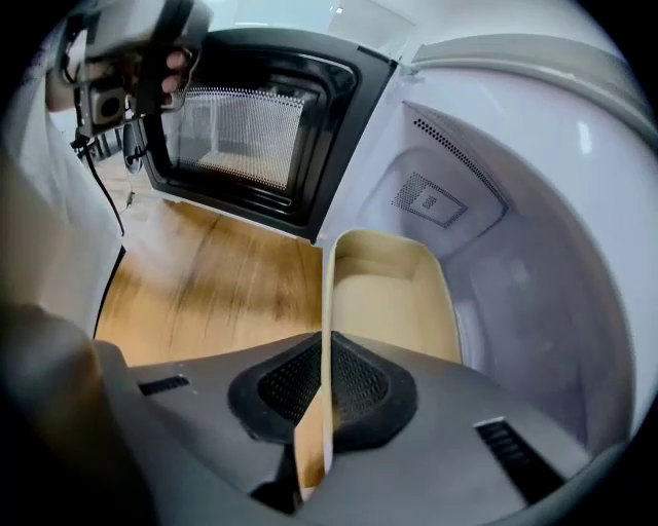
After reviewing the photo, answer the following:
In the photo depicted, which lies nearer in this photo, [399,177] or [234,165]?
[399,177]

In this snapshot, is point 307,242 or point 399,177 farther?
point 307,242

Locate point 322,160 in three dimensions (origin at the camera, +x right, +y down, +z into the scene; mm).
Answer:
(-7, -100, 138)

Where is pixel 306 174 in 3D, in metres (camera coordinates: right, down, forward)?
(-0.025, -0.096, 0.156)

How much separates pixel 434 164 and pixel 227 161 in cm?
24.0

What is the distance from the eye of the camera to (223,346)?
5.78 inches

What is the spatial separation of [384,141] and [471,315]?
30.4 cm

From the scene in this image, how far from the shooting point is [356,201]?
0.162m

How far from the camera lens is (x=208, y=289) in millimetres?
167

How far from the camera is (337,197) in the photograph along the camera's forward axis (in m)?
0.164

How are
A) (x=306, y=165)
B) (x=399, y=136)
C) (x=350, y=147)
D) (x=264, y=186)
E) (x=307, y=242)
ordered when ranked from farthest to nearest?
(x=307, y=242)
(x=264, y=186)
(x=306, y=165)
(x=350, y=147)
(x=399, y=136)

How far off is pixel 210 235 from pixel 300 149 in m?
0.174

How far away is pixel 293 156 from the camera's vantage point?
14.8 centimetres

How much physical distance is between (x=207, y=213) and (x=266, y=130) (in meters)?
0.164

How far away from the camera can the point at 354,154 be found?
126mm

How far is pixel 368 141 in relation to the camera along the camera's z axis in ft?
0.369

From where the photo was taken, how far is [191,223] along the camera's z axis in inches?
7.56
